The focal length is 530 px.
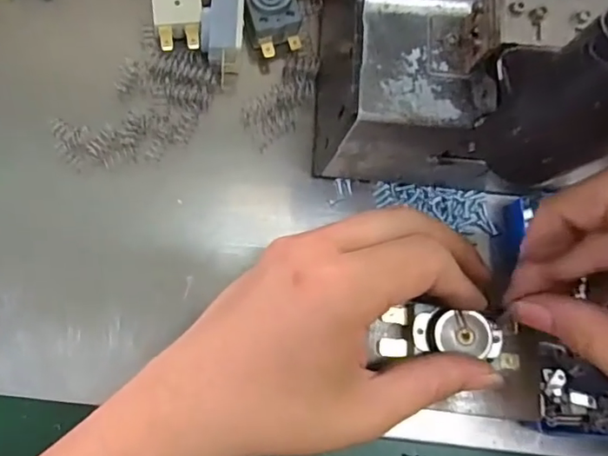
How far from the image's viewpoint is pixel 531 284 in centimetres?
23.3

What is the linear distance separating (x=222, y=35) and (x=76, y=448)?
212 mm

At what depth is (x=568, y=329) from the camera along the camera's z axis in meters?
0.224

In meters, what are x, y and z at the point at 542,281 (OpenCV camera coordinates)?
(0.089, 0.021, 0.230)

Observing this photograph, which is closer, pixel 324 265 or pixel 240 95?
pixel 324 265

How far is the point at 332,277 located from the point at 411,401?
6.7cm

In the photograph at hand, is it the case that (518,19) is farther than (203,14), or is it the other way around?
(203,14)

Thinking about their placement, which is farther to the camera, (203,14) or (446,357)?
(203,14)

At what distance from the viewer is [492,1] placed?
0.212m

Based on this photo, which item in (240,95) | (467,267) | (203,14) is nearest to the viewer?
(467,267)

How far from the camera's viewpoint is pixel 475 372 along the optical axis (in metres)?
0.234

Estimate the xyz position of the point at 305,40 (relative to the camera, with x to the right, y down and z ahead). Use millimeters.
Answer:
(-2, -106, 306)

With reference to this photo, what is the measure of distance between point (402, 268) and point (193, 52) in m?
0.166

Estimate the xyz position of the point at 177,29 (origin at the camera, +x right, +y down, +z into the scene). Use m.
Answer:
(-0.071, -0.111, 0.287)

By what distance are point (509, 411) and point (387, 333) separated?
0.061 meters

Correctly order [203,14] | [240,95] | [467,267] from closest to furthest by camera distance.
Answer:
1. [467,267]
2. [203,14]
3. [240,95]

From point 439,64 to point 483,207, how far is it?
0.327 feet

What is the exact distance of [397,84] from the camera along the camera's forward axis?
221 millimetres

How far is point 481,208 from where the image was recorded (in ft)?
0.984

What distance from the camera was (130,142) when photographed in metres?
0.272

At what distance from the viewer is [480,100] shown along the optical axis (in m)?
0.226

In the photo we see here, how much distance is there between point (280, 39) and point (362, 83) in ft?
0.335

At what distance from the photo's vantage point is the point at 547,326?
229 millimetres
